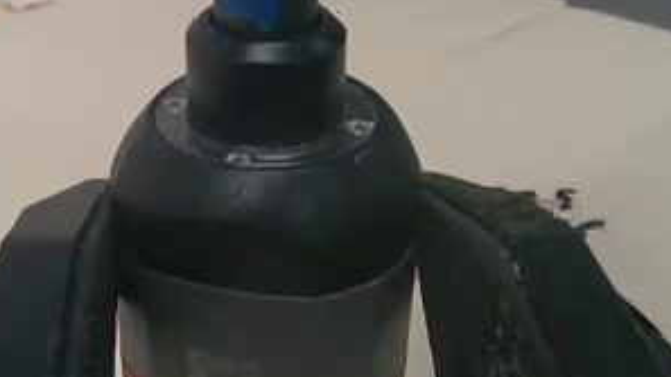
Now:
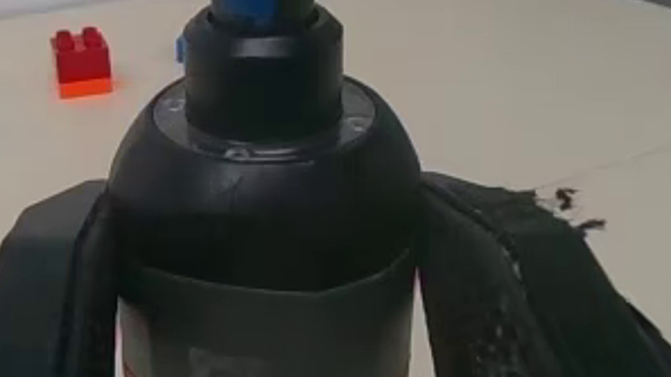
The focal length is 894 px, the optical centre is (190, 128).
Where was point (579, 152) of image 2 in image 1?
hidden
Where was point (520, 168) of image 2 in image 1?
hidden
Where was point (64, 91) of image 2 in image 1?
out of view
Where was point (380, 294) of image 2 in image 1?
on the gripper
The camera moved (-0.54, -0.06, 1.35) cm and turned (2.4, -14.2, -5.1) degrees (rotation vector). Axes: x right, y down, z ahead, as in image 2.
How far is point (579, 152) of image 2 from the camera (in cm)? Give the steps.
Match in image 1: hidden, so can't triangulate
Depth ≈ 42.2 cm
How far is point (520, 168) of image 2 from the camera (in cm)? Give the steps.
Match in image 1: hidden, so can't triangulate
Depth ≈ 41.1 cm
